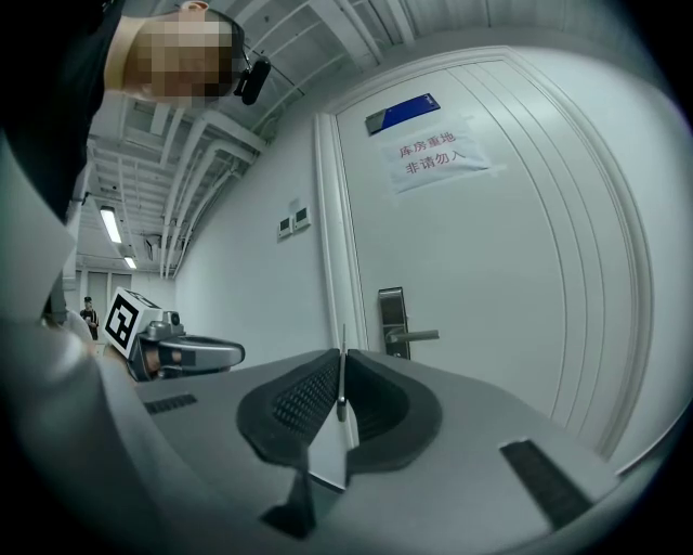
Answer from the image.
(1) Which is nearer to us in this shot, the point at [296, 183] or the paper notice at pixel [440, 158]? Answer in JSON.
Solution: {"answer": "paper notice at pixel [440, 158]"}
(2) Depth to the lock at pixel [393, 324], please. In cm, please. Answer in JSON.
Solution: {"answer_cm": 45.6}
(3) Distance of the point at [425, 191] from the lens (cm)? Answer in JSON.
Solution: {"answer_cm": 43.6}
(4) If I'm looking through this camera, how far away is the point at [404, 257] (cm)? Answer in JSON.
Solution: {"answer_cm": 46.4}
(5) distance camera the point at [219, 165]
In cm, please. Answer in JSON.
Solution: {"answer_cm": 109.7}
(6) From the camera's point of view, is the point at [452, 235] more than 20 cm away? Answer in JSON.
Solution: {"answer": true}
